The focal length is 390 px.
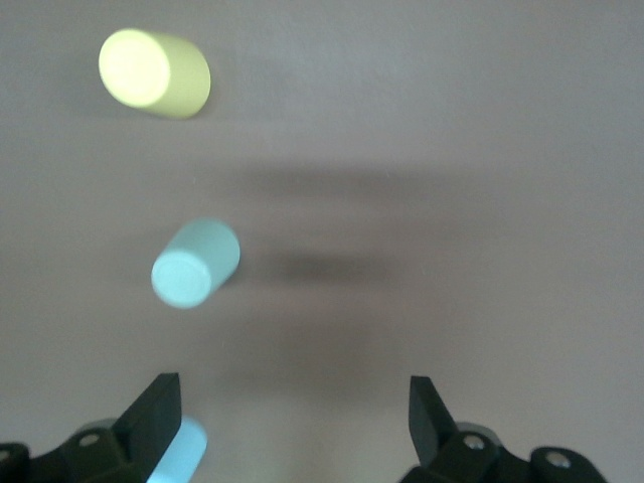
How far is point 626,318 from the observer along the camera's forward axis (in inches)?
17.87

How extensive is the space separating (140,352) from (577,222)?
1.736 feet

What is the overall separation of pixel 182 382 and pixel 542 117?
20.13 inches

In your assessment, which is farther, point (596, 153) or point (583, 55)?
point (596, 153)

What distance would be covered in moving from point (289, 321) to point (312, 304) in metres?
0.036

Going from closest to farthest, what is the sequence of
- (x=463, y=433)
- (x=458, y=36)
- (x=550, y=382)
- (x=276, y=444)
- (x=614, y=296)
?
(x=463, y=433) → (x=458, y=36) → (x=614, y=296) → (x=550, y=382) → (x=276, y=444)

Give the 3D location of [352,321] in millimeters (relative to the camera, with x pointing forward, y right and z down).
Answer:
(460, 33, 93)

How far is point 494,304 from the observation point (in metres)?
0.450

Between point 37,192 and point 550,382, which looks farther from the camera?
point 550,382

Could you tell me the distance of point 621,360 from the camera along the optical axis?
18.55 inches

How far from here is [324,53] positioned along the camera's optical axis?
372mm

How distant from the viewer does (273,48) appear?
0.371 metres

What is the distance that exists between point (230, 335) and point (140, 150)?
232 millimetres

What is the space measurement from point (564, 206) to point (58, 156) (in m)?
0.538

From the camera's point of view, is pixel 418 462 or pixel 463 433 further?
pixel 418 462

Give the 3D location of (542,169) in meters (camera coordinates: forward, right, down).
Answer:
(0.402, 0.227, -0.077)

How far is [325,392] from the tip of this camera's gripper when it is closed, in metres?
0.353

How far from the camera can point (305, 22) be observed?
364 millimetres

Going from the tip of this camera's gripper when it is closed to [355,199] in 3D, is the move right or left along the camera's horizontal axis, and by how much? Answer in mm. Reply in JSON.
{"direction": "right", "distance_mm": 44}

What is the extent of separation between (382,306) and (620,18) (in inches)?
14.25

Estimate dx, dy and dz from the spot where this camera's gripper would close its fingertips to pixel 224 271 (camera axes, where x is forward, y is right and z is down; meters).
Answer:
(0.231, -0.090, -0.031)

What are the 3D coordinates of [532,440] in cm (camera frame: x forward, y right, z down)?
(51.1, 27.6, 26.1)

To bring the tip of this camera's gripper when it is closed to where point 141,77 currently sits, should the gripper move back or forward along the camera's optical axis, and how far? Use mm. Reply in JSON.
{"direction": "forward", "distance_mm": 140}

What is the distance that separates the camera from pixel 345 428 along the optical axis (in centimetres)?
50.9

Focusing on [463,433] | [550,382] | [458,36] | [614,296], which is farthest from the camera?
[550,382]

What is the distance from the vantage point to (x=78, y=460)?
9.8 cm

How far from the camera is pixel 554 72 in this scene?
1.226ft
